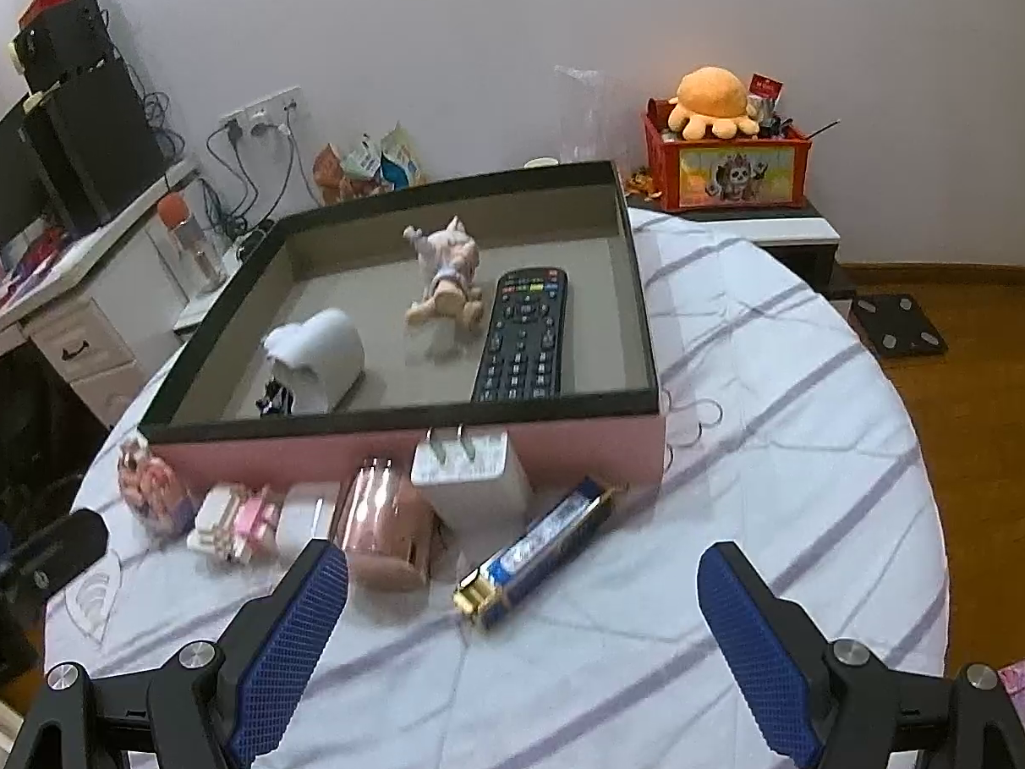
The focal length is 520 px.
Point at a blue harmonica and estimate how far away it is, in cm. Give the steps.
Position in the image: (539, 539)
Endpoints: (462, 616), (608, 490)
Span in the image = sqrt((608 - 462)^2 + (616 - 490)^2) = 193 px
Actual span: about 7.9 cm
Distance from the camera = focal length * actual span / span in the image = 520 * 7.9 / 193 = 21.3 cm
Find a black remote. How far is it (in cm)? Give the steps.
Position in the image: (526, 336)
Endpoints: (487, 332), (563, 338)
Span in the image = sqrt((563 - 487)^2 + (338 - 332)^2) = 76 px
Actual span: about 4.4 cm
Distance from the camera = focal length * actual span / span in the image = 520 * 4.4 / 76 = 30.1 cm
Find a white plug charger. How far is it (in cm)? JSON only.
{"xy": [471, 471], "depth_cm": 20.2}
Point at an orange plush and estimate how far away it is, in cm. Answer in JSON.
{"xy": [711, 100], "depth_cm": 84.1}
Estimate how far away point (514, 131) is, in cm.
108.2
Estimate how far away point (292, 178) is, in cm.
114.9
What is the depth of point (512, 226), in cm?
38.6
